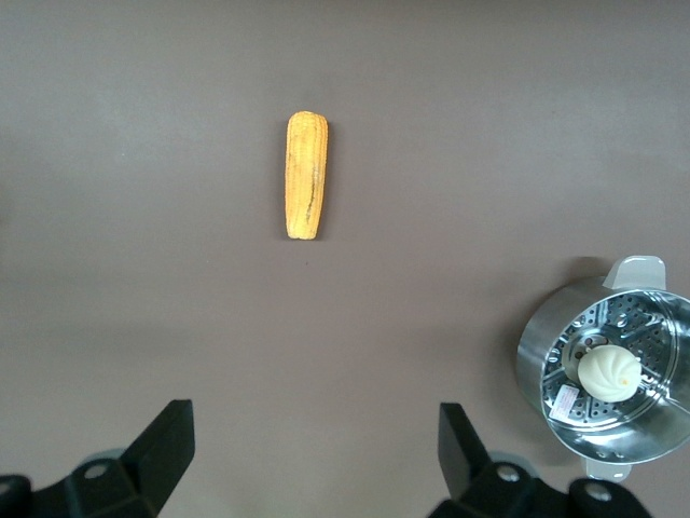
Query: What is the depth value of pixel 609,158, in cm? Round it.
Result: 55 centimeters.
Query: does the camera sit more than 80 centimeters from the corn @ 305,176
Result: No.
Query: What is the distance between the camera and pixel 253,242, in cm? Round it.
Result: 56 centimeters.
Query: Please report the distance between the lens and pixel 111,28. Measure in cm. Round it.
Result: 51 centimeters.
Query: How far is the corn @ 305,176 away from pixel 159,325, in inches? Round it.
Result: 12 inches.
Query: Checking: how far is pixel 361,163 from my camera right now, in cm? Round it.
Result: 55 centimeters.
